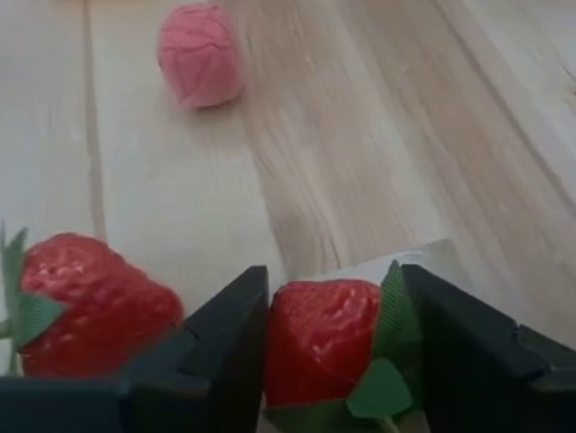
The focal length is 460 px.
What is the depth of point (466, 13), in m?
0.161
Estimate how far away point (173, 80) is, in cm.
13.2
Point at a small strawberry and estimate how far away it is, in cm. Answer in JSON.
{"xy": [88, 308], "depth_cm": 8.7}
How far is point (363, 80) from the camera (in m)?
0.148
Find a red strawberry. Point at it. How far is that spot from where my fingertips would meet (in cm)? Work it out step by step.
Where the fingertips would meet: at (336, 284), depth: about 10.9 cm
Red strawberry: at (322, 320), depth: about 8.9 cm
Forward = object depth - fingertip depth = 8.9 - 10.9 = -2.0 cm
Right of the fingertips: about -0.5 cm
Down from the fingertips: about 0.4 cm
Distance = sqrt(forward^2 + right^2 + down^2) = sqrt((-2.0)^2 + (-0.5)^2 + 0.4^2) = 2.1 cm
